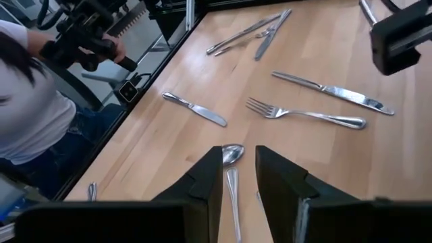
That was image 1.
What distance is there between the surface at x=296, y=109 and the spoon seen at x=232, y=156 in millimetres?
Approximately 146 mm.
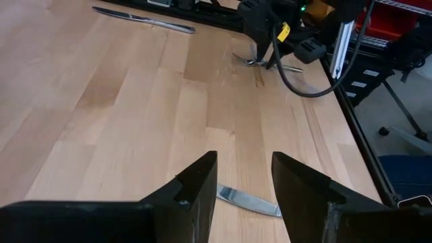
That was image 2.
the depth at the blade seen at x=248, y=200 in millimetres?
Approximately 281 mm.
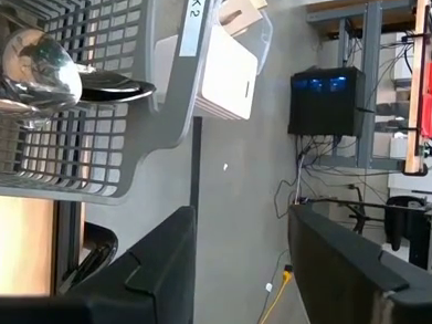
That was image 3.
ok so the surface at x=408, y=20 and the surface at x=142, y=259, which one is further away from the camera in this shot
The surface at x=408, y=20.
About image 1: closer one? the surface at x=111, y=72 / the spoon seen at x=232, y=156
The spoon seen at x=232, y=156.
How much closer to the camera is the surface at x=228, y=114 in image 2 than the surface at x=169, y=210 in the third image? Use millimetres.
1415 mm.
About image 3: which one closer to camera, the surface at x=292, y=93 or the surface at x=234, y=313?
The surface at x=234, y=313.
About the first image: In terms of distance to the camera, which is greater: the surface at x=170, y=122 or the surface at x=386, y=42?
The surface at x=170, y=122.
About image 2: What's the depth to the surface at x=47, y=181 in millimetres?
Approximately 242 mm.
